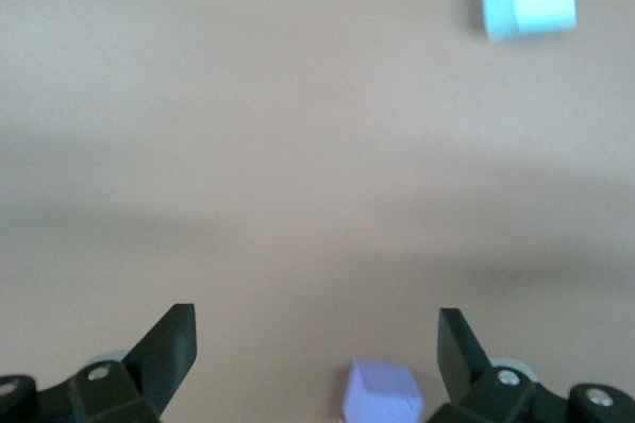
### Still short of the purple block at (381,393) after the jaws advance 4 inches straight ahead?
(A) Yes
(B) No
A

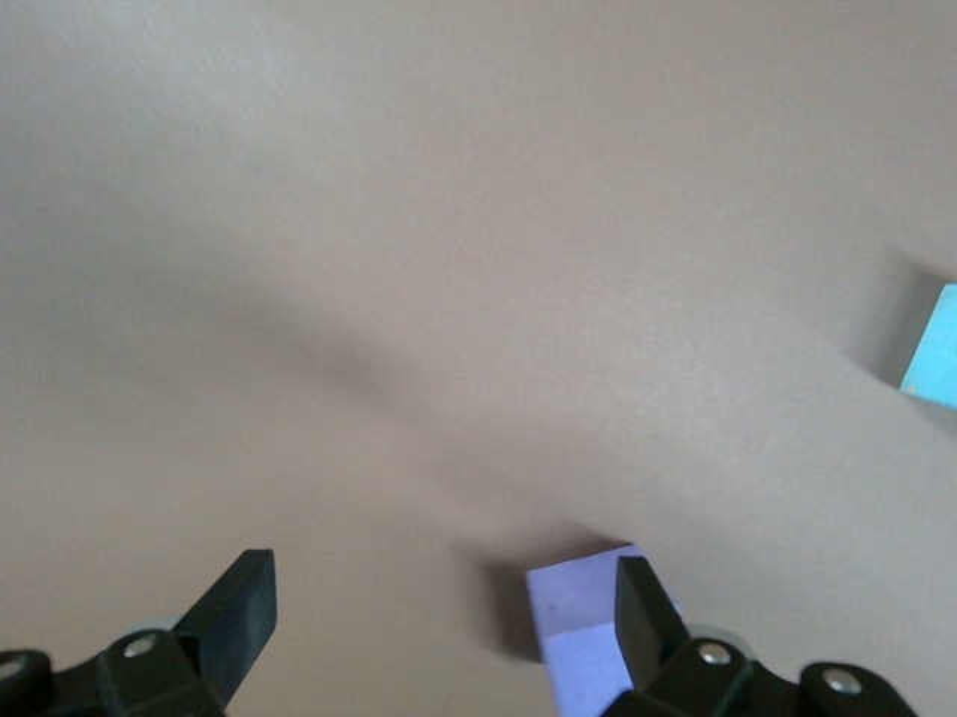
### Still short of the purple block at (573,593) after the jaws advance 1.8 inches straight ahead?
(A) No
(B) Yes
B

